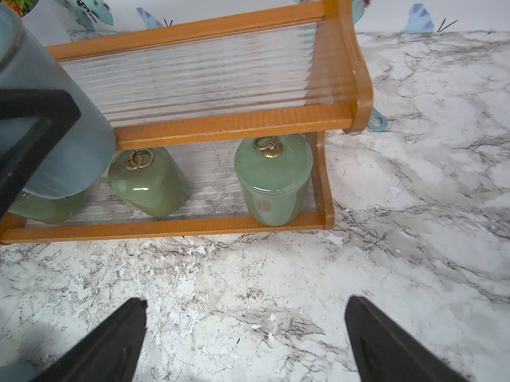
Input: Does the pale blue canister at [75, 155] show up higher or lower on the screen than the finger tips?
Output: higher
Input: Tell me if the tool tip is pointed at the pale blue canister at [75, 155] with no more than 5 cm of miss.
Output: no
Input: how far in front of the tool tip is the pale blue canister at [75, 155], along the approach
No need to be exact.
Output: 7 cm
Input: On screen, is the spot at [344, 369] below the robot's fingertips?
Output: yes
